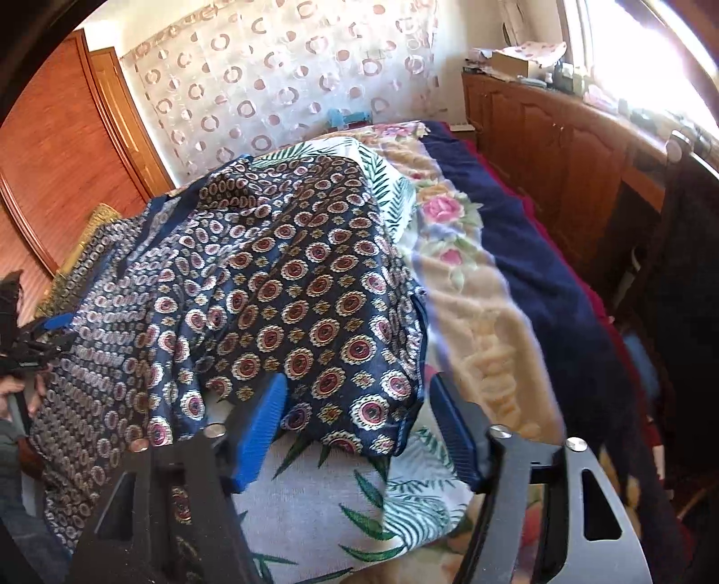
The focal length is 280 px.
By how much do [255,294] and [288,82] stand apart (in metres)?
2.00

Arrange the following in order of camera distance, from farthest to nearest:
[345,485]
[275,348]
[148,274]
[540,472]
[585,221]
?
[585,221], [148,274], [275,348], [345,485], [540,472]

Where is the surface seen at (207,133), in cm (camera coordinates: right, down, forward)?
(-104.9, -125.3, 151.4)

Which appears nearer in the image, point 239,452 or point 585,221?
point 239,452

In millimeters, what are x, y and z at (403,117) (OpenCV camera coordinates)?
(359, -1416, 1704)

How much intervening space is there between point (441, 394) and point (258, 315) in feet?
0.34

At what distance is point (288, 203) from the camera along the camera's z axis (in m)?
0.23

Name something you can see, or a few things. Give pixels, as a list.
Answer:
- leaf-print sheet (341, 516)
- bed (508, 288)

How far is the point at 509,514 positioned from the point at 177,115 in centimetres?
230.3

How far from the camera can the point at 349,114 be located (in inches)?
65.06

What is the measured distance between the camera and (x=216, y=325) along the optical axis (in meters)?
0.16

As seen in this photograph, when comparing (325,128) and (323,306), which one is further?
(325,128)

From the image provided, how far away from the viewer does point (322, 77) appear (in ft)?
4.66

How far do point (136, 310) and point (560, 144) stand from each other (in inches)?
51.30

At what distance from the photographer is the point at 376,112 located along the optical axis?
65.40 inches

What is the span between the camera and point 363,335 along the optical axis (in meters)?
0.12

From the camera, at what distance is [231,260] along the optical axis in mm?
189

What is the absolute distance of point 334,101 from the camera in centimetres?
156.8
